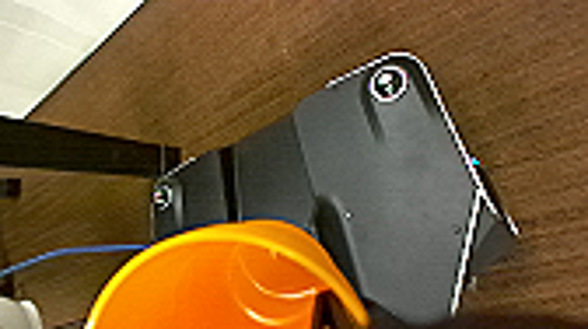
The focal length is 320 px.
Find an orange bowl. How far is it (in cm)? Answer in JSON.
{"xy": [229, 274], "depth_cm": 15.4}
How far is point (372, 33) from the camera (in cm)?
72.7
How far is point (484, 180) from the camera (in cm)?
43.4
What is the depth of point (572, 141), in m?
0.549
